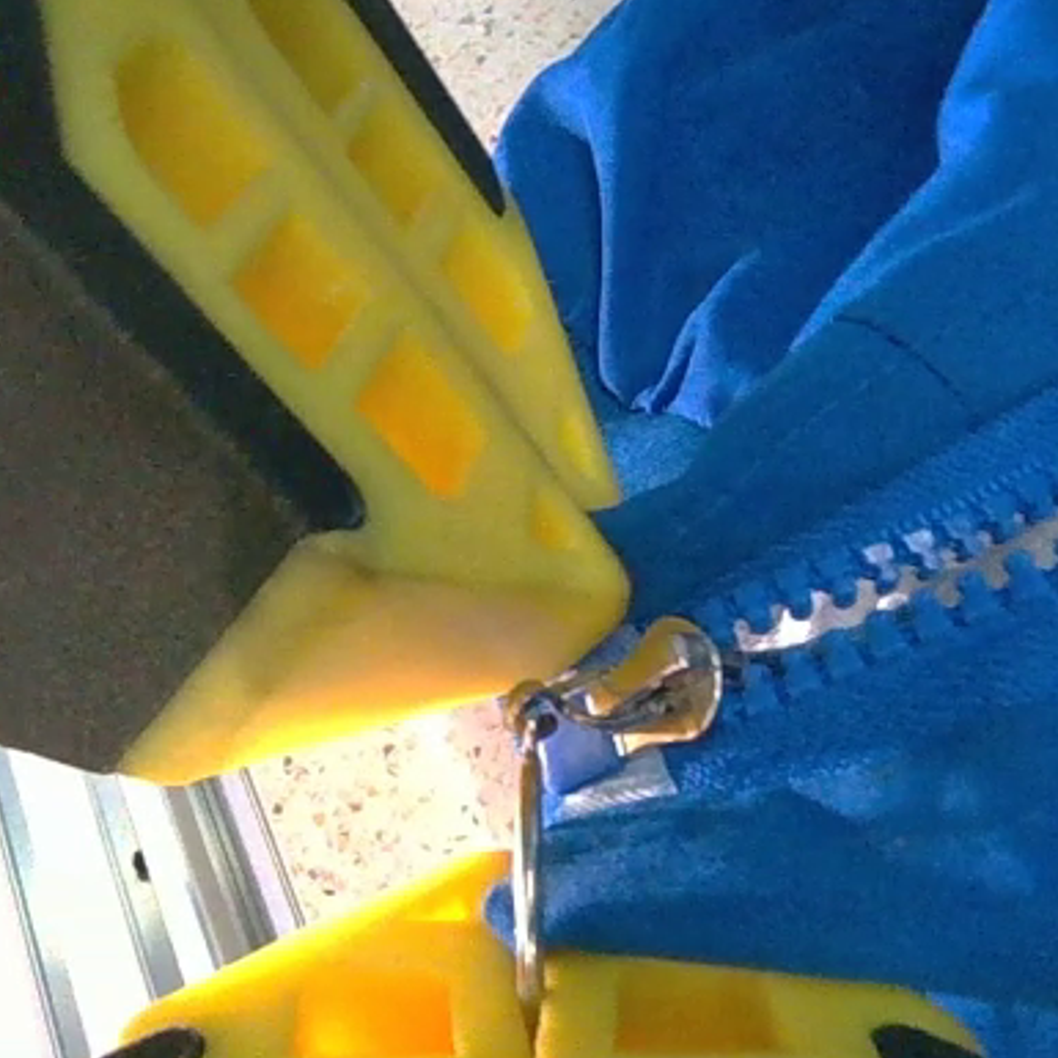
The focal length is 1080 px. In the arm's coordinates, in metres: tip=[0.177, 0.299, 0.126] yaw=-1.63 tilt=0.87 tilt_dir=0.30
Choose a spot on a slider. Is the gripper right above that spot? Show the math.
Slider: pixel (644, 685)
Going straight down, the gripper lands at: (773, 898)
Offset right in the picture ≈ 0.013 m (as if seen from straight overhead; perspective puts the point's pixel left of the landing spot)
Offset up in the picture ≈ 0.018 m
Picture right, in the arm's axes = (cos(yaw), sin(yaw)) = (cos(-1.63), sin(-1.63)) = (-0.059, -0.998)
Picture up, in the arm's axes = (-sin(yaw), cos(yaw)) = (0.998, -0.059)
Move = offset right × picture right + offset up × picture up = 0.013 × (-0.059, -0.998) + 0.018 × (0.998, -0.059) = (0.017, -0.014) m
Goal = tip + move = (0.177, 0.299) + (0.017, -0.014) = (0.194, 0.285) m
Distance to move = √(0.017² + (-0.014)²) = 0.022 m
Lined up (within 0.02 m)? 0.022 ≥ 0.02, so no
